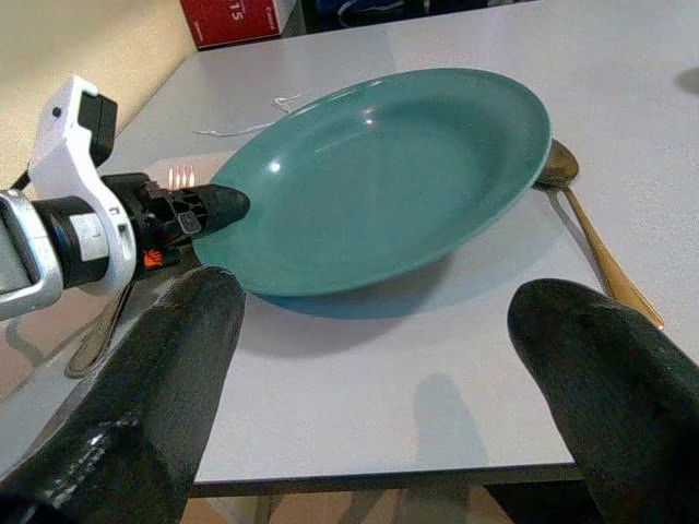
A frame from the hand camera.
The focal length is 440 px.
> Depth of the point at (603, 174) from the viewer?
Its depth is about 28cm.
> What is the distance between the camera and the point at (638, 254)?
Somewhere near 22cm.
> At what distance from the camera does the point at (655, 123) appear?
The camera is 32cm from the point at (655, 123).
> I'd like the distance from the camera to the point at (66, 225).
I'd estimate 20cm.
